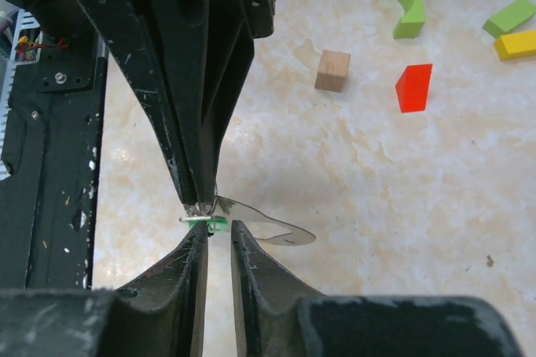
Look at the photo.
Q1. How far off is the pale wooden cube near <332, 70> from the red block near <414, 86>, in inches? Return JSON.
A1. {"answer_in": 3.4}

Q2. Please tell me how long the red block near <414, 86> is. In inches, please. Return JSON.
A2. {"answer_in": 1.9}

Q3. Determine the distance from the yellow block near <524, 43> to the green block near <511, 16>. In inches, please. Return JSON.
A3. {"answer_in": 1.5}

Q4. How wide is the pale wooden cube, so I know how far to open the claw, in inches? Return JSON.
A4. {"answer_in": 1.2}

